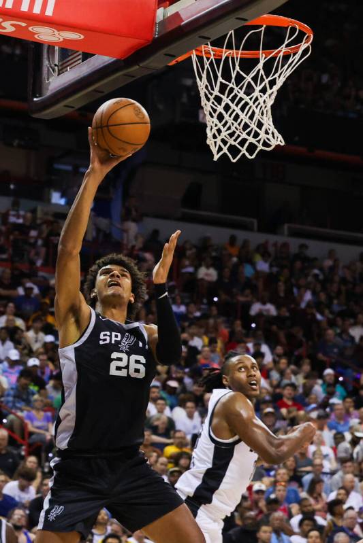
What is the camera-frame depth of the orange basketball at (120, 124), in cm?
468.0
